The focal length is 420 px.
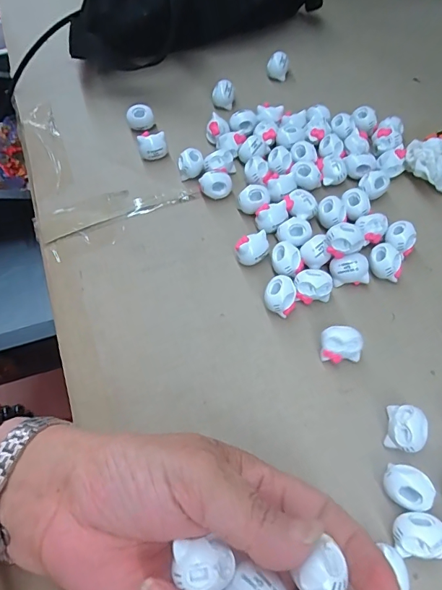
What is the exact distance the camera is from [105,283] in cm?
31.3

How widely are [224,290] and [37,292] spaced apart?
42.0cm

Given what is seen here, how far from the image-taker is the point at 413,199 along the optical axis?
0.345 meters

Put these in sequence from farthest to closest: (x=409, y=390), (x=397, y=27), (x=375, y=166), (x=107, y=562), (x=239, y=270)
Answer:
(x=397, y=27) → (x=375, y=166) → (x=239, y=270) → (x=409, y=390) → (x=107, y=562)

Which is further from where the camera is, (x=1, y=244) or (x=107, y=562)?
(x=1, y=244)

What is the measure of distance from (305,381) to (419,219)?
0.171 m

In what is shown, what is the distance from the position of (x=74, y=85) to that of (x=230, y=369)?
352 millimetres

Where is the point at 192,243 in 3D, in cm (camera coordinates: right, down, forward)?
(-2.2, -4.0, 32.4)

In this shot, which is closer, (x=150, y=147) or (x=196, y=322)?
(x=196, y=322)

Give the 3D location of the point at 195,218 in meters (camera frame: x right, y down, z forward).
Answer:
(-0.021, -0.062, 0.337)

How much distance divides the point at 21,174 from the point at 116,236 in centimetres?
43.1

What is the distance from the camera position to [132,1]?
1.374 ft

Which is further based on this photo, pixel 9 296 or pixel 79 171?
pixel 9 296

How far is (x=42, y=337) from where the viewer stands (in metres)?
0.439

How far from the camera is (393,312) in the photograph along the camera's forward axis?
0.968ft

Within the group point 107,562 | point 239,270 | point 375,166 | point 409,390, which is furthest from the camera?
point 375,166

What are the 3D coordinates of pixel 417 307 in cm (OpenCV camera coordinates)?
(13.9, 0.9, 29.5)

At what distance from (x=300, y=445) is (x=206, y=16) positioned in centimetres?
42.2

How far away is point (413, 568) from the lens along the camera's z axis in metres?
0.219

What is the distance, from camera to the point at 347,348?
0.262 meters

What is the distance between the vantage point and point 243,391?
0.880 ft

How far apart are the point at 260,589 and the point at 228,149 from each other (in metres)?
0.316

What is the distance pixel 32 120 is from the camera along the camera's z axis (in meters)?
0.410
